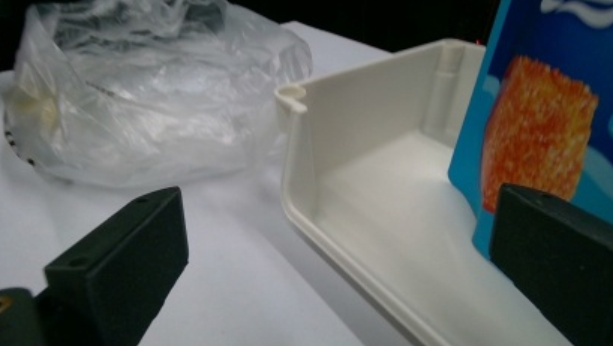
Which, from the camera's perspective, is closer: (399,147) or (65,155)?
(65,155)

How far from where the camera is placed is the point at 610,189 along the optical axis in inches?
5.07

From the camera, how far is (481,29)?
1801mm

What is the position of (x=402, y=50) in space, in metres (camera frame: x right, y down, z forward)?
(0.485, -0.621, 1.638)

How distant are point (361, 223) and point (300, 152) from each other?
6.9cm

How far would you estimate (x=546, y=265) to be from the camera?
73 millimetres

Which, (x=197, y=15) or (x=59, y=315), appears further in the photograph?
(x=197, y=15)

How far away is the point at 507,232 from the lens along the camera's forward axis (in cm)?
8.4

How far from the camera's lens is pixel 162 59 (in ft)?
1.359

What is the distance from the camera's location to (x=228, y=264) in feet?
0.634

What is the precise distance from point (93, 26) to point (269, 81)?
24.1cm

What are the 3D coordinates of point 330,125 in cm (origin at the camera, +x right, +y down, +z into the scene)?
(1.7, -3.4, 23.5)

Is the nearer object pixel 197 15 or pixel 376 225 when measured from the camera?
pixel 376 225

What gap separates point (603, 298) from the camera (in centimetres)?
6.1

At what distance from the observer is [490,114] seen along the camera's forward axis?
19.8 cm

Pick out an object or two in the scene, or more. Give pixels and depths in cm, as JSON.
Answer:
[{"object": "pouch", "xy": [546, 113], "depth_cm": 15.0}, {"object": "bag", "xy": [143, 90], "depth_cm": 37.3}]

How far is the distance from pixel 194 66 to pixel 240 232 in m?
0.289

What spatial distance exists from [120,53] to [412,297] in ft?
1.357
